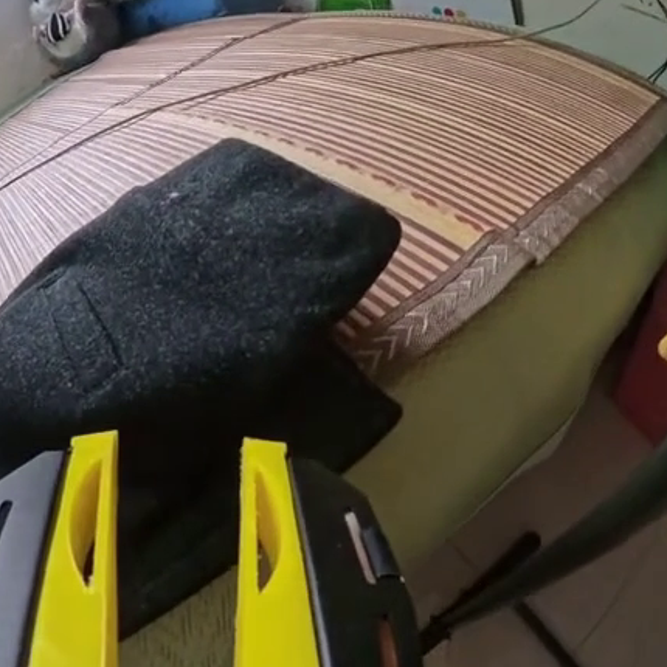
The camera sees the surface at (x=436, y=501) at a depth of 284 mm.
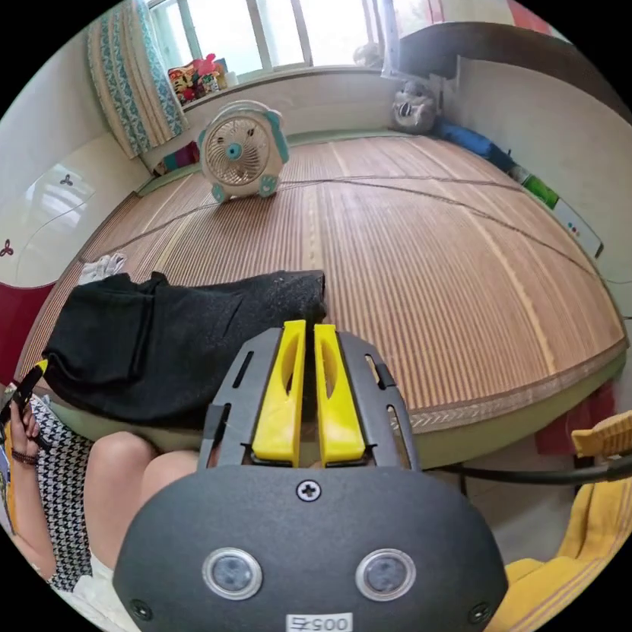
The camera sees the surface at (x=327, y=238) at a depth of 520 mm.
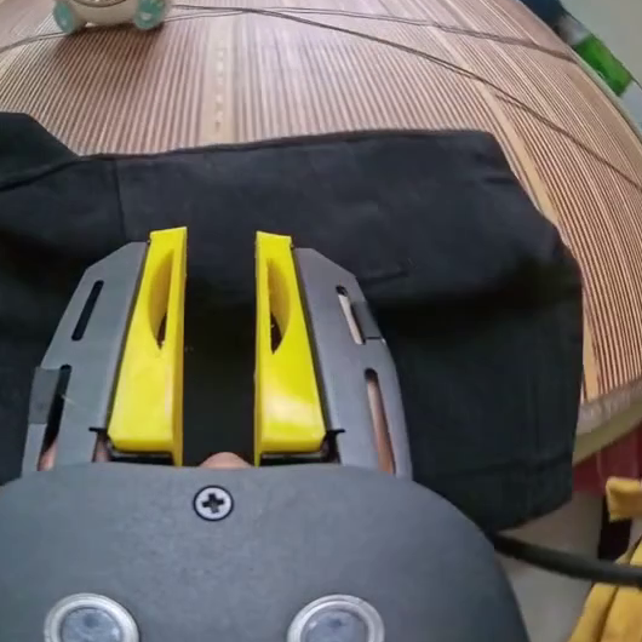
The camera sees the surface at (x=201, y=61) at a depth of 434 mm.
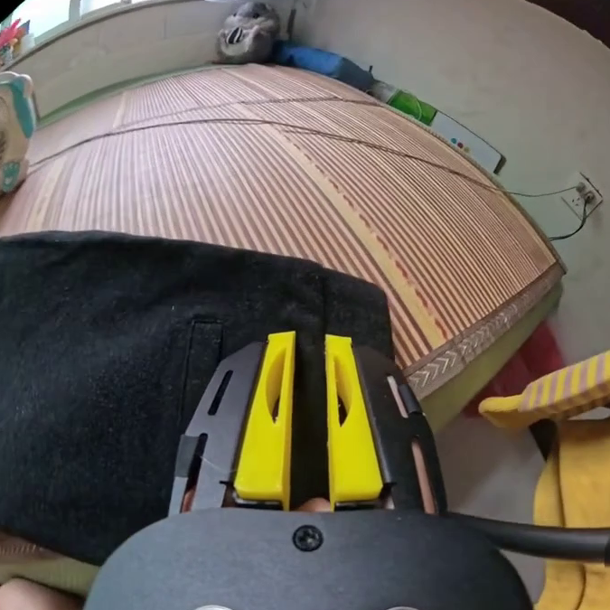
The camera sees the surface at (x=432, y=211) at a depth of 405 mm.
